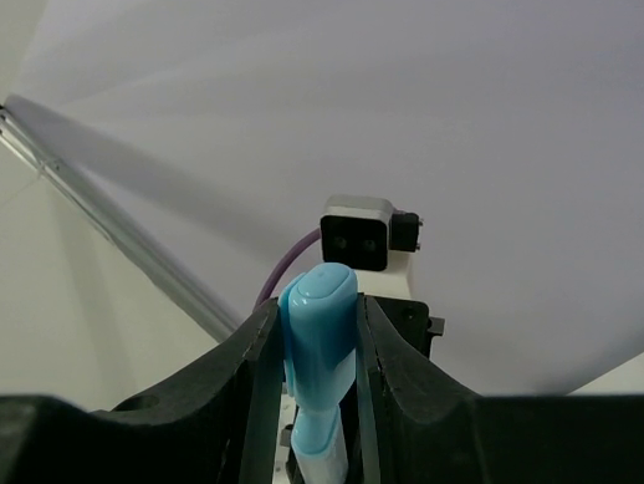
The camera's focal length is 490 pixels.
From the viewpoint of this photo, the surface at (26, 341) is 109 centimetres away.
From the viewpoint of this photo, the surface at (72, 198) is 76 centimetres away.
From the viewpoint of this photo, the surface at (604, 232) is 58 centimetres away.
